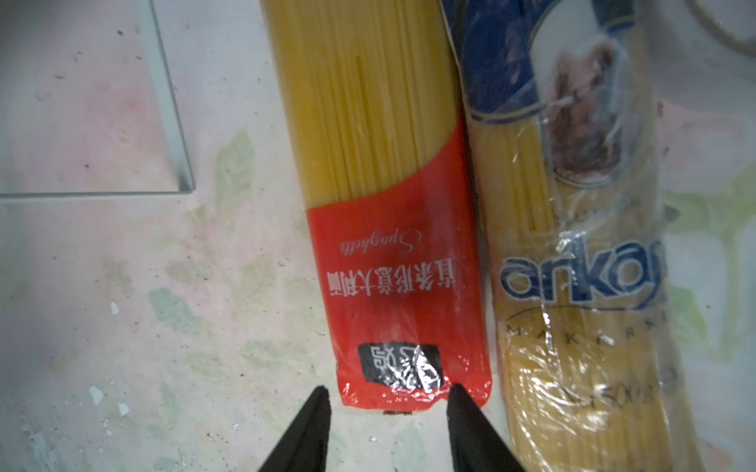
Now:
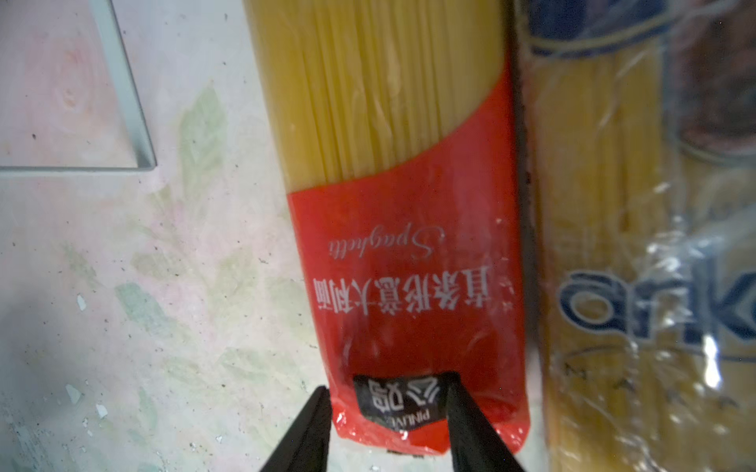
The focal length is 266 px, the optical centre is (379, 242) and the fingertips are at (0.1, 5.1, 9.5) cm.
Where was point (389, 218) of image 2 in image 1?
[384, 225]
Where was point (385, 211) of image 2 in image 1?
[381, 220]
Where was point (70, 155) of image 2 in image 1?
[118, 182]
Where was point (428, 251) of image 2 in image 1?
[411, 248]
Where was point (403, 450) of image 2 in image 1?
[396, 407]
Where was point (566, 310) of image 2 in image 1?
[505, 286]
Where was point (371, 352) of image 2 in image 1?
[372, 324]
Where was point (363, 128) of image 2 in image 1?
[367, 164]
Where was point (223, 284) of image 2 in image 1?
[246, 286]
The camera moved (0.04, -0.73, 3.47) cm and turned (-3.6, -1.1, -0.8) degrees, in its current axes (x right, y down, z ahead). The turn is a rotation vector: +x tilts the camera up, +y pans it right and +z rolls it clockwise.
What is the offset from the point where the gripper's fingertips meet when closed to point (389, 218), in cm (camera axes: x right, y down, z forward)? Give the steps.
Same point in image 1: (384, 225)
Lens distortion: small
Without the rotation = (384, 225) rotated by (3.6, 1.1, 0.8) degrees = (390, 208)
Parallax in y = 208 - 218 = -10 px
Pixels from centre = 208 - 242 = -34 px
Depth = (focal length * move down - pixels from centre * move ahead) / parallax = (266 * (-0.73) - (-34) * 3.47) / (-10) = (-194.18 - (-117.98)) / (-10) = -76.2 / (-10) = 7.6 cm
Right of the camera = (x - centre x) * depth / focal length = (389 - 379) * 7.6 / 266 = 0.3 cm
Down from the camera = (y - centre y) * depth / focal length = (218 - 242) * 7.6 / 266 = -0.7 cm
From the fingertips = (right, down, depth) - fingertips = (0.3, -0.7, 7.6) - (0.1, 5.1, 9.5) = (0.2, -5.8, -1.9) cm
Between the fingers? no
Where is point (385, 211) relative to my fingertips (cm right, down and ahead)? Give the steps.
Same point in image 1: (381, 220)
Lens distortion: small
Without the rotation = (381, 220) rotated by (3.6, 1.1, 0.8) degrees = (387, 203)
Parallax in y = 203 - 211 = -8 px, too small to triangulate
Estimated depth: about 7.8 cm
Right of the camera = (x - centre x) * depth / focal length = (385 - 379) * 7.8 / 266 = 0.2 cm
Down from the camera = (y - centre y) * depth / focal length = (211 - 242) * 7.8 / 266 = -0.9 cm
From the fingertips = (right, down, depth) - fingertips = (0.2, -0.9, 7.8) - (0.1, 5.1, 9.5) = (0.1, -6.0, -1.7) cm
Between the fingers? no
